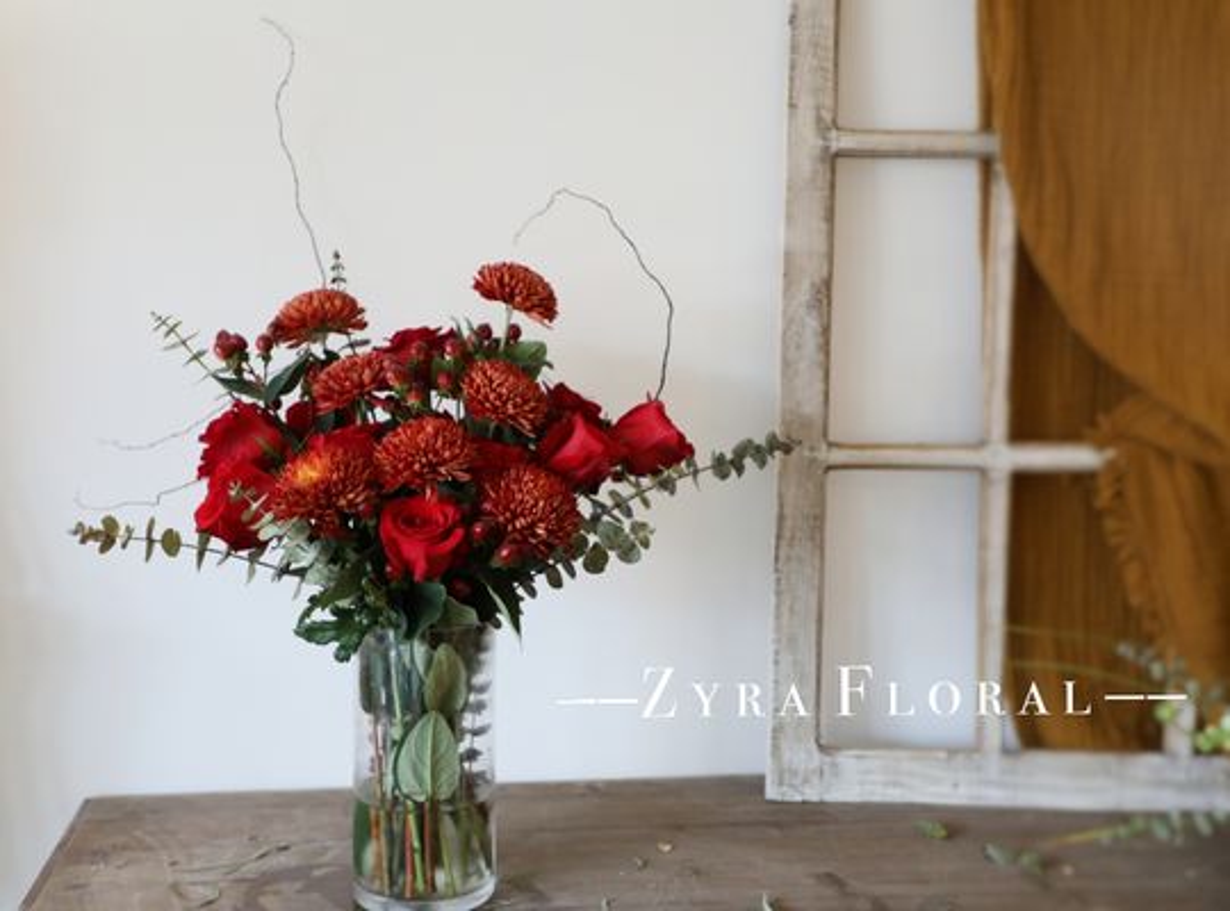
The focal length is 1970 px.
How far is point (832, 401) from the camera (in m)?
1.75
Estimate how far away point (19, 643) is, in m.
1.74
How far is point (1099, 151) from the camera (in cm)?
166.2
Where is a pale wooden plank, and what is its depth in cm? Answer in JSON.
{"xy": [996, 442], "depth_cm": 170.4}
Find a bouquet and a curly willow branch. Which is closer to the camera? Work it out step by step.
Bouquet: at (417, 531), depth ≈ 140.8 cm
Curly willow branch: at (288, 149), depth ≈ 171.1 cm
Comparison: 140.8 < 171.1
Closer: bouquet
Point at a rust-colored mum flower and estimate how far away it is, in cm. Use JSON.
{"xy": [329, 481], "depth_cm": 139.8}
